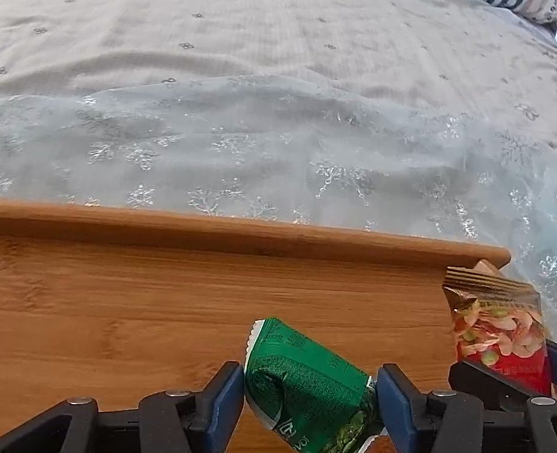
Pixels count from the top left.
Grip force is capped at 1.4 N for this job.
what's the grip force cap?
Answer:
1.4 N
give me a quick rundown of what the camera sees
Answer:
A wooden tray fills the lower part of the view, with a green packet between the gripper fingers and a red and gold packet at the right. Behind the tray is a sheer cloth with silvery snowflakes, lying over a pale patterned fabric.
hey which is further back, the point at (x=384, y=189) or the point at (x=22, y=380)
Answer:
The point at (x=384, y=189)
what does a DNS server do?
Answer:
It translates domain names into IP addresses.
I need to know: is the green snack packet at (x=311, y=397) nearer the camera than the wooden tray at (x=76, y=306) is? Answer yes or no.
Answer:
Yes
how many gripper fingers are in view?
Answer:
Two gripper fingers are in view.
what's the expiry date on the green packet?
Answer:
Can't tell, no expiry date is readable in the photo.
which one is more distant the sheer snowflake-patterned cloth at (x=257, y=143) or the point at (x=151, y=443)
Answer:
The sheer snowflake-patterned cloth at (x=257, y=143)
